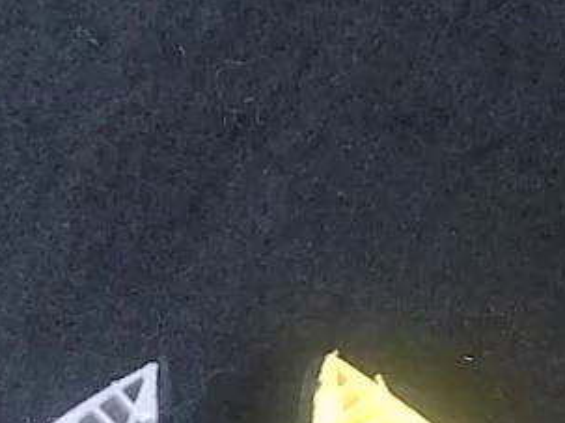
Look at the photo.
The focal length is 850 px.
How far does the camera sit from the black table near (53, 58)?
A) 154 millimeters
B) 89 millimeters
A
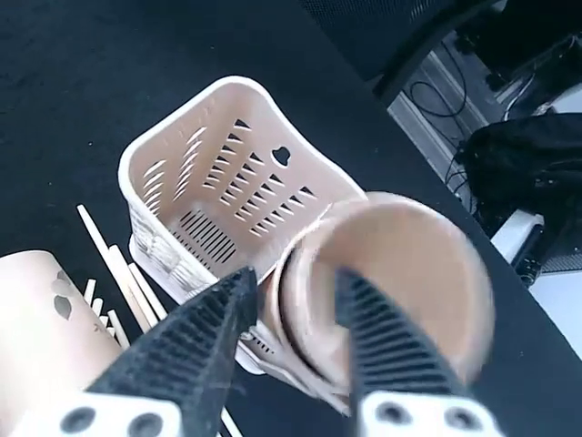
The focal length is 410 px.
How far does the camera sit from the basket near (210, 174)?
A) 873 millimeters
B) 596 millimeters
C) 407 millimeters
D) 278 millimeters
D
